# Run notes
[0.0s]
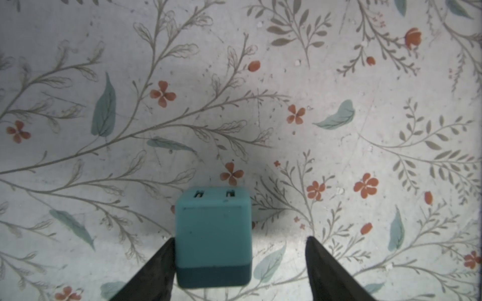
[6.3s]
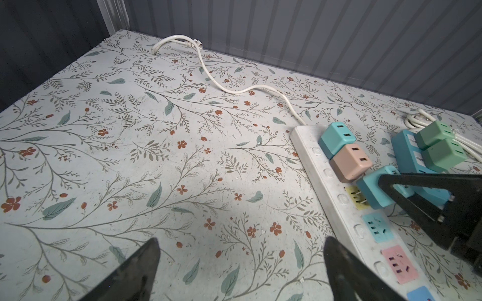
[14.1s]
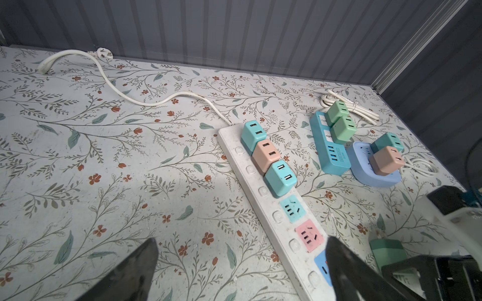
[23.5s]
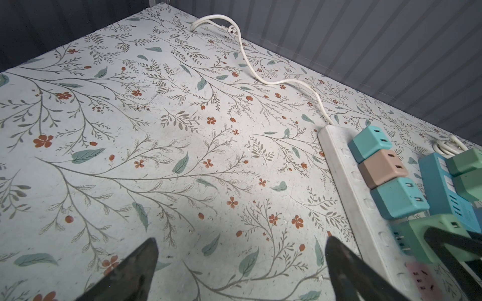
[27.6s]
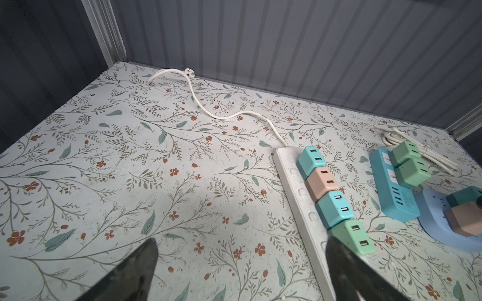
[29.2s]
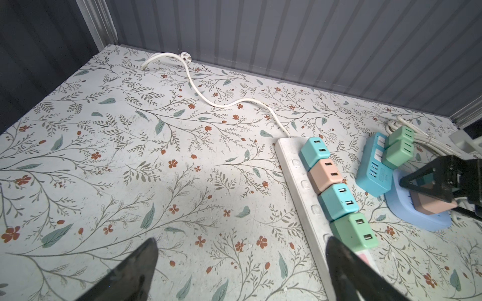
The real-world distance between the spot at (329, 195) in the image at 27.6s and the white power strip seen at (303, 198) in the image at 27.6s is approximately 4.9 cm.
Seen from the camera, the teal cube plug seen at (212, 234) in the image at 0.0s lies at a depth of 8.4 cm.
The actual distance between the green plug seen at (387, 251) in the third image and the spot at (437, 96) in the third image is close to 56.3 cm.
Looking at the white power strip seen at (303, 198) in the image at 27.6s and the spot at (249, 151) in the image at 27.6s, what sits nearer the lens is the white power strip seen at (303, 198) in the image at 27.6s.
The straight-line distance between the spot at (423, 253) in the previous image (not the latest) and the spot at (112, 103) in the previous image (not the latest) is 70.1 cm.
